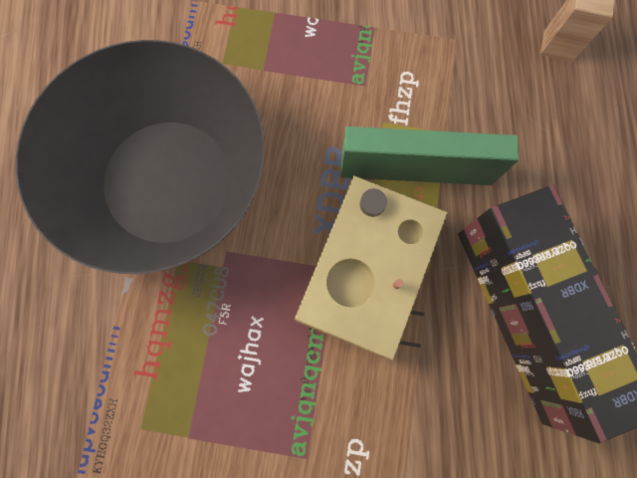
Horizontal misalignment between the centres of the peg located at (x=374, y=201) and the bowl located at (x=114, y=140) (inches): 5.7
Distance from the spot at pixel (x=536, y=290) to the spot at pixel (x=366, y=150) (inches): 5.1
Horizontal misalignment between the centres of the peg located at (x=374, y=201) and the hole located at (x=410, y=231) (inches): 1.2
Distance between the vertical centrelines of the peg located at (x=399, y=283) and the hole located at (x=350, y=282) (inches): 1.2
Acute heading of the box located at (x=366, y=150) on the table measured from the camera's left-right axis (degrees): 3
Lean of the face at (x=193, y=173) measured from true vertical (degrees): 90
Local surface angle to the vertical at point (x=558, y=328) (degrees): 90
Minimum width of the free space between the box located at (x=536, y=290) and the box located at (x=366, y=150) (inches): 1.0
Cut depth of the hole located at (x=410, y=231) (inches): 0.4
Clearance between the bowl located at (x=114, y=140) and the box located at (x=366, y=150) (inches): 2.0
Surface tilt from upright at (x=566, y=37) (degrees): 0
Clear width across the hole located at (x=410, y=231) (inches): 0.7
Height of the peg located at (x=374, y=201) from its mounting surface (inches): 0.3
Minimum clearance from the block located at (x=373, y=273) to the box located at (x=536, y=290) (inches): 0.6
